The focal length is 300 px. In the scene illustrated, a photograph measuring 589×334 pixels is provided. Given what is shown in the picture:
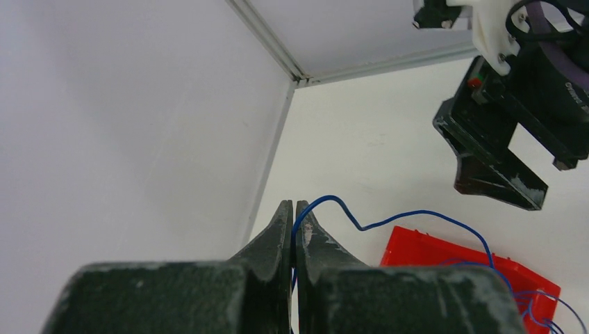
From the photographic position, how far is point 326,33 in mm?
673

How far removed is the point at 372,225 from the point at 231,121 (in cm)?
36.0

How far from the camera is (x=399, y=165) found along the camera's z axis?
521mm

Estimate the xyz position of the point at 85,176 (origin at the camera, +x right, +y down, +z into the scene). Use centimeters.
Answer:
(-30.0, 1.2, 41.8)

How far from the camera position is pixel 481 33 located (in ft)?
0.579

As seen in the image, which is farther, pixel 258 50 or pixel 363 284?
pixel 258 50

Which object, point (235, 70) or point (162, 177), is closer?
point (162, 177)

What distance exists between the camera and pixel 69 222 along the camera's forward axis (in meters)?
0.402

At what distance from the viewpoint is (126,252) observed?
0.463m

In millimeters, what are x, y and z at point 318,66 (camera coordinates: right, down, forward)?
(49, -262, 776)

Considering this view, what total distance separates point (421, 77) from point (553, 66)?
0.427 m

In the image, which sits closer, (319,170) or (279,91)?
(319,170)

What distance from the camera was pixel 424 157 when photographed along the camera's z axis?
0.504 m

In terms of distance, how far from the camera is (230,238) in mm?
633

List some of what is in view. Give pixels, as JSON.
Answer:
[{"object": "thin blue cable", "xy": [389, 220]}]

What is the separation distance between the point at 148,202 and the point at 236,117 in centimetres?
25.5

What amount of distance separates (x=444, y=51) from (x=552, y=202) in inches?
13.70

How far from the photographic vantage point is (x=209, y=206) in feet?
1.937
